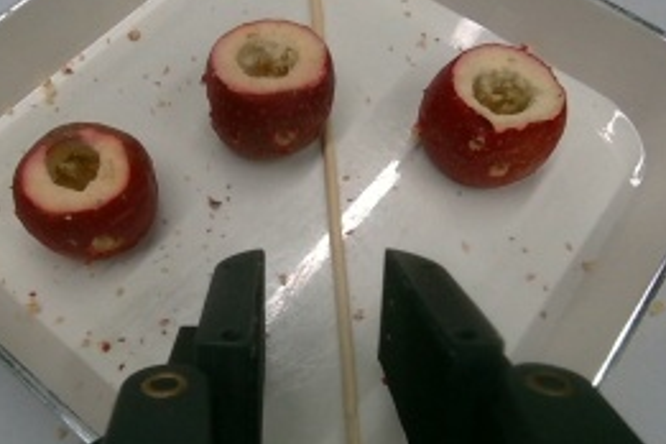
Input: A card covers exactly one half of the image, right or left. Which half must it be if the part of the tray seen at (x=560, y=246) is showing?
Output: Left
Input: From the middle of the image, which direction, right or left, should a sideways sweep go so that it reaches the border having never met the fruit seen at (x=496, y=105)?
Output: Left
